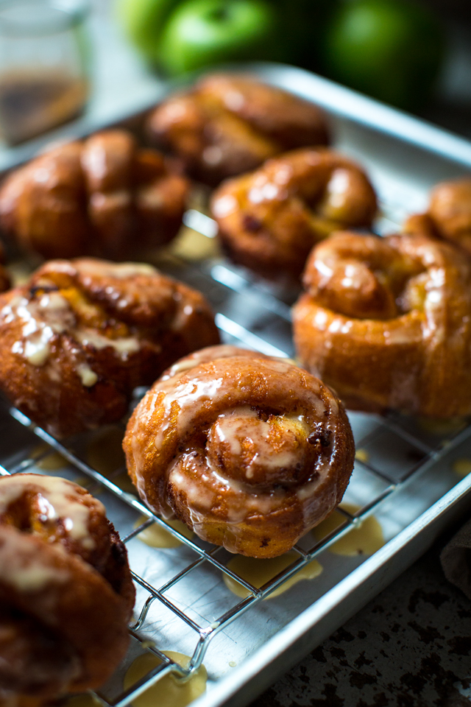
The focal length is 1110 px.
Of pixel [269, 328] and the swirled pastry at [240, 450], the one nearer the lens is the swirled pastry at [240, 450].
As the crow flies, the swirled pastry at [240, 450] to pixel [72, 286] is eleven centimetres.
Of pixel [411, 292] and pixel [65, 576], the one farther from the camera is pixel [411, 292].
